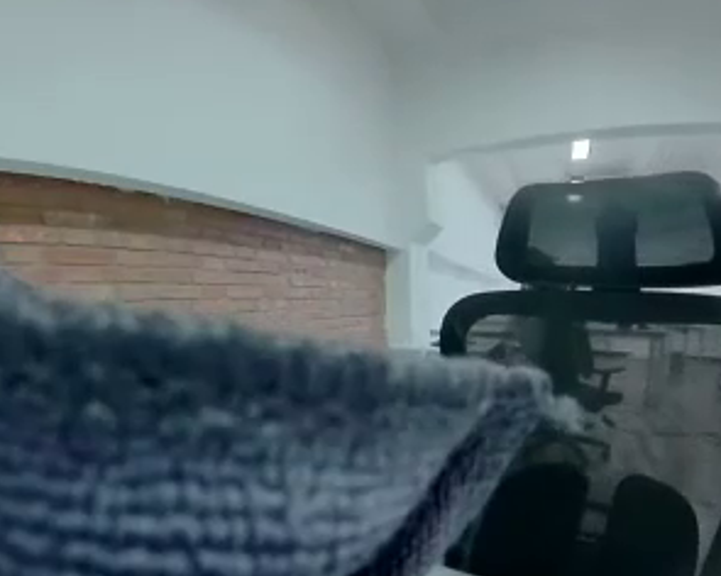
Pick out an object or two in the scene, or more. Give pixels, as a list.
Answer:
- cloth (179,513)
- chair (617,442)

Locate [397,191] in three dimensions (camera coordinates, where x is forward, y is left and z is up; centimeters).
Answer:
(270.4, -26.8, 68.2)

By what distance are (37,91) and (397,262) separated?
2409 millimetres

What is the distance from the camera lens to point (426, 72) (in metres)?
2.773

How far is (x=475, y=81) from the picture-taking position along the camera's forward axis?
261.9cm

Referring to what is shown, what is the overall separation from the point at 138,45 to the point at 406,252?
215.0 cm

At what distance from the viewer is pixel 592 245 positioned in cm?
53.0

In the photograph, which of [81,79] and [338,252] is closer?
[81,79]

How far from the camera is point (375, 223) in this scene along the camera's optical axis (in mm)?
2386

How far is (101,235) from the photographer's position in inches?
39.15

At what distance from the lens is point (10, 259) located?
73.4cm

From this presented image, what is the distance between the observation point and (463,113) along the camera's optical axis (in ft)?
8.697

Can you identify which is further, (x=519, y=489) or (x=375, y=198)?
(x=375, y=198)

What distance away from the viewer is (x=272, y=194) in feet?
5.215

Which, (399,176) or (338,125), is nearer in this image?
(338,125)

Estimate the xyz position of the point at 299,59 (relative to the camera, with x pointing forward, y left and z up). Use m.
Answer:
(1.841, 0.262, 1.211)

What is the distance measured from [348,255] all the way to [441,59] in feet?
5.638

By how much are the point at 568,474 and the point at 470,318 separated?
27.1 cm
